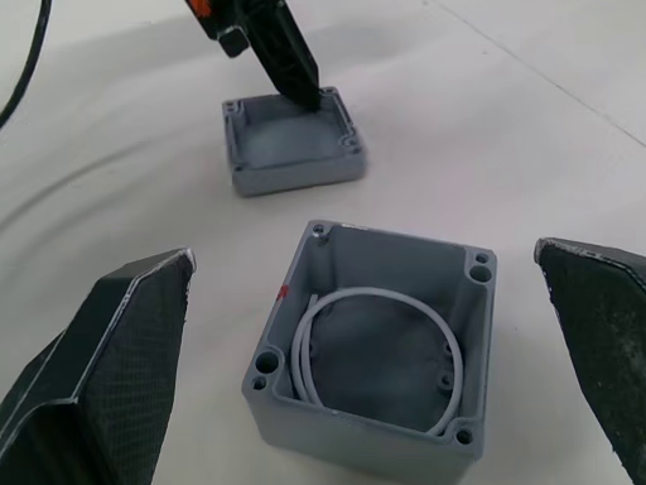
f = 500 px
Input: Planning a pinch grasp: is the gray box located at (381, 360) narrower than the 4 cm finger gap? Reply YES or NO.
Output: NO
